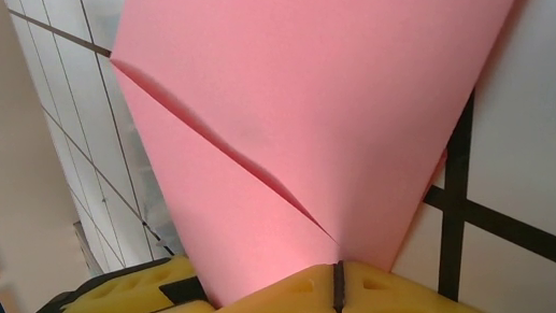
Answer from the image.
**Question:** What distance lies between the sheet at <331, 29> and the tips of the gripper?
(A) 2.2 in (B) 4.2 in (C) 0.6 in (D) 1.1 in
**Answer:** (A) 2.2 in

